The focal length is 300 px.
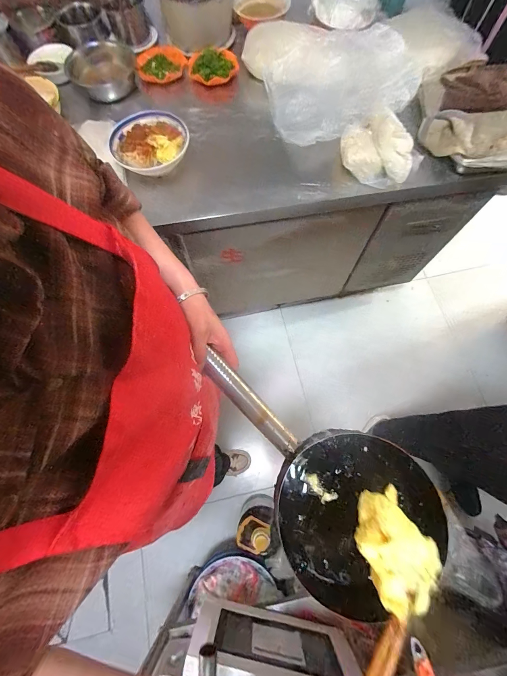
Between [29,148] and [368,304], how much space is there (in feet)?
5.212

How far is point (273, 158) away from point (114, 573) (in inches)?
61.44

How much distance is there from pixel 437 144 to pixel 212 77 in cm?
67.6

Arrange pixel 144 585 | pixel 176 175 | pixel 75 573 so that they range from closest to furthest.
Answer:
pixel 75 573 < pixel 176 175 < pixel 144 585

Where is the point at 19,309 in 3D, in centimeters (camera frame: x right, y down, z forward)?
(-12.3, -1.5, 15.5)

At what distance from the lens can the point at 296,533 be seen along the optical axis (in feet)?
1.271

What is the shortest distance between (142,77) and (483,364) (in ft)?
5.937

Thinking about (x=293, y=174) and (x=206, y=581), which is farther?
(x=206, y=581)

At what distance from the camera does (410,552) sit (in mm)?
269

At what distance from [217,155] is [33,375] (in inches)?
34.86

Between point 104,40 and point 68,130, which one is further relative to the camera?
point 104,40

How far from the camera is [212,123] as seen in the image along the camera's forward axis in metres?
0.886

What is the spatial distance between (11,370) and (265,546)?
983 mm

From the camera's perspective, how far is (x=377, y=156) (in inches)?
30.17

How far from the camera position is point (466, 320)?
5.066 feet

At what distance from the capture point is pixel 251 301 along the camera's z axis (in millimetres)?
1276

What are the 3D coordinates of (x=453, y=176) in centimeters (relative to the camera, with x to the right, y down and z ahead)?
(54.6, -44.1, 81.2)

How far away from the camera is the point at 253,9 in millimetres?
969

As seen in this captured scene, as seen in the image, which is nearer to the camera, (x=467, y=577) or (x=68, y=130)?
(x=68, y=130)

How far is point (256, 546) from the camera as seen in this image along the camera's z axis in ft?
3.011

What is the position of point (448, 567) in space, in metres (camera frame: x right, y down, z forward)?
(0.501, 0.589, 0.762)

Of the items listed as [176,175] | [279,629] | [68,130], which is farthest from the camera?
[176,175]

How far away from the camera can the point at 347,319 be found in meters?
1.583
